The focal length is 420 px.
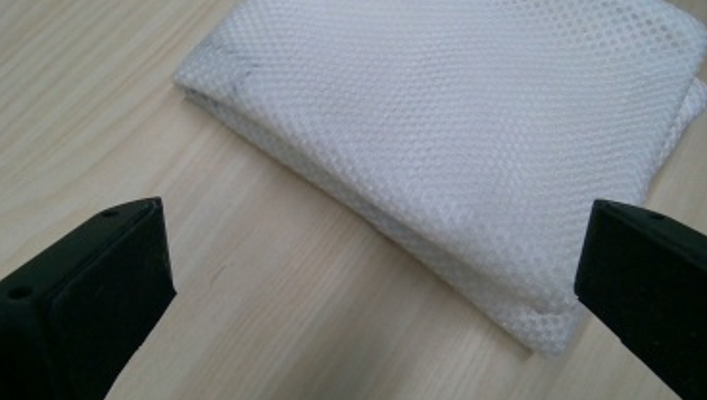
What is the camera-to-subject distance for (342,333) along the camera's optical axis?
0.160 m

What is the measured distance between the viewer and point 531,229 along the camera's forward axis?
0.488 ft

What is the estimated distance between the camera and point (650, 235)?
0.076 m

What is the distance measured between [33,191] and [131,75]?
0.065 metres

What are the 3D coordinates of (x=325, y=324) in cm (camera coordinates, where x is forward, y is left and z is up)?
(16.0, 1.1, -4.8)

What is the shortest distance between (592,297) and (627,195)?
0.091 meters

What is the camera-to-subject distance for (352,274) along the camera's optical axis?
0.168 metres

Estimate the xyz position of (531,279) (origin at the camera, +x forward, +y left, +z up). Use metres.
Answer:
(0.144, -0.061, -0.028)

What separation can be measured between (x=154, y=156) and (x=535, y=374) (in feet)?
0.587

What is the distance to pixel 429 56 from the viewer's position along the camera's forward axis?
17.8 cm

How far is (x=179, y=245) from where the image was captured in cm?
16.5

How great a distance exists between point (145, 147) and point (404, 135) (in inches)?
4.37

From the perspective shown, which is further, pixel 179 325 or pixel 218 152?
pixel 218 152

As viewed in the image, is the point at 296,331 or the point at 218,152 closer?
the point at 296,331

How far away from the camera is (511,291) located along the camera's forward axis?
5.90 inches

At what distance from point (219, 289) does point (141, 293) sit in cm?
8.5

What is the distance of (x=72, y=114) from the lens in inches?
7.11

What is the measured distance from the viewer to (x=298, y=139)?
15.7 cm

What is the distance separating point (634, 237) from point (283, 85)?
0.127 metres

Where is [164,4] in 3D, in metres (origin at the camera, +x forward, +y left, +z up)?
(0.205, 0.094, 0.096)
